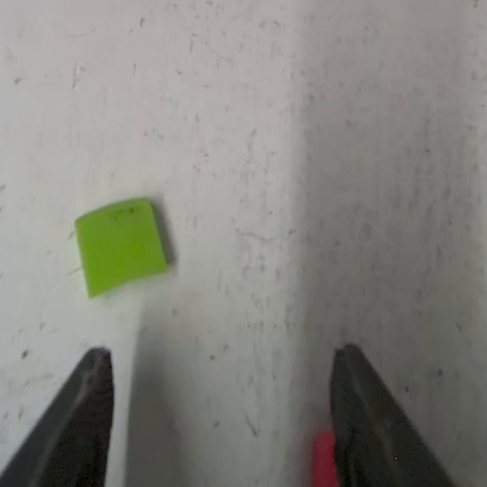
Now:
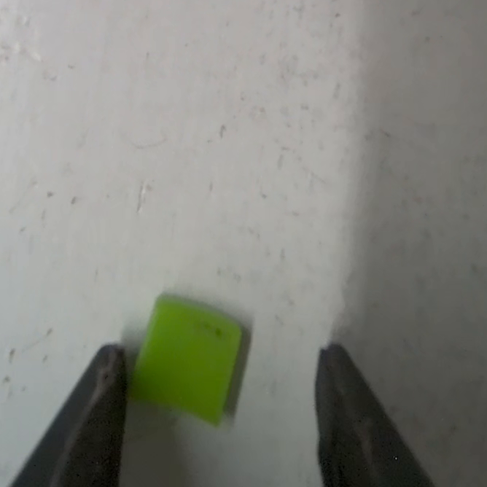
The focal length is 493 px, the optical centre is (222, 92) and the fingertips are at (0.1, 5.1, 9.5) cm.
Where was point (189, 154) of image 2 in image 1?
[115, 41]
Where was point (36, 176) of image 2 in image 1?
out of view
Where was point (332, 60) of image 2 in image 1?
out of view
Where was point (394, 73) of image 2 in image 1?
out of view
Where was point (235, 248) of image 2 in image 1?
[157, 114]
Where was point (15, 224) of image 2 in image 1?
out of view
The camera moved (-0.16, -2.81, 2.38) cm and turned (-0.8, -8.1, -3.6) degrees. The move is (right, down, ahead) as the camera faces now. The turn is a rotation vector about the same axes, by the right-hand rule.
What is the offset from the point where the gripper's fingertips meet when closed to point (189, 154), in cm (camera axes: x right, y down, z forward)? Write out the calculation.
Match in image 1: (115, 41)
Lens distortion: small
Without the rotation = (115, 41) rotated by (0.8, 8.1, 3.6) degrees = (190, 31)
Disparity in y = 31 - 154 = -123 px
Pixels from centre = 31 - 92 = -61 px
Depth = (focal length × move down - pixels from centre × move ahead) / disparity = (493 × (-2.81) - (-61) × 2.38) / (-123) = (-1385.33 - (-145.18)) / (-123) = -1240.15 / (-123) = 10.1 cm
Right of the camera = (x - centre x) × depth / focal length = (189 - 222) × 10.1 / 493 = -0.7 cm
Down from the camera = (y - centre y) × depth / focal length = (154 - 92) × 10.1 / 493 = 1.3 cm
Offset = (right, down, depth) - fingertips = (-0.7, 1.3, 10.1) - (0.1, 5.1, 9.5) = (-0.8, -3.8, 0.6) cm
Between the fingers? no
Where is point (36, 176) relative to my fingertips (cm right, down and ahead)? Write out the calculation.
Match in image 1: out of view, so can't triangulate
Depth by eye ≈ 10.2 cm
Right of the camera = (x - centre x) × depth / focal length = (36 - 222) × 10.2 / 493 = -3.8 cm
Down from the camera = (y - centre y) × depth / focal length = (176 - 92) × 10.2 / 493 = 1.7 cm
Offset = (right, down, depth) - fingertips = (-3.8, 1.7, 10.2) - (0.1, 5.1, 9.5) = (-3.9, -3.4, 0.7) cm
Between the fingers? no
